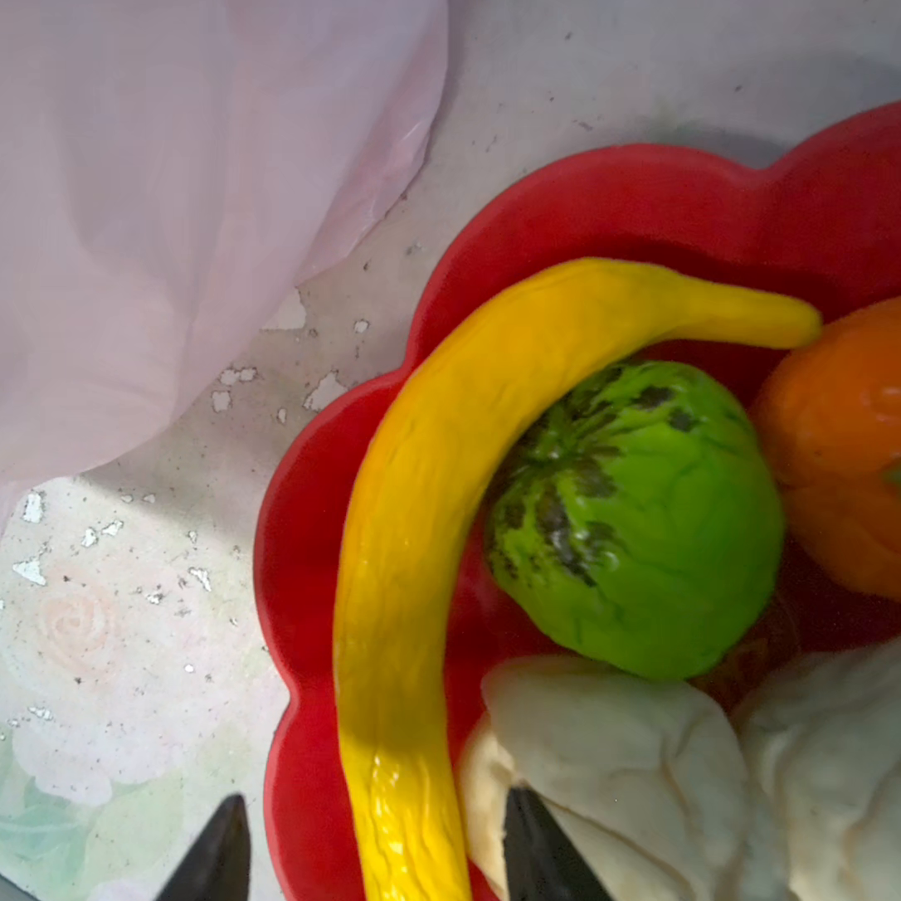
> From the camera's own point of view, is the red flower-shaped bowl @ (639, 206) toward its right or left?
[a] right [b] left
[a]
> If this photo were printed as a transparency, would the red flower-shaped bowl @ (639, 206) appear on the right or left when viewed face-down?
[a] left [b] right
[a]
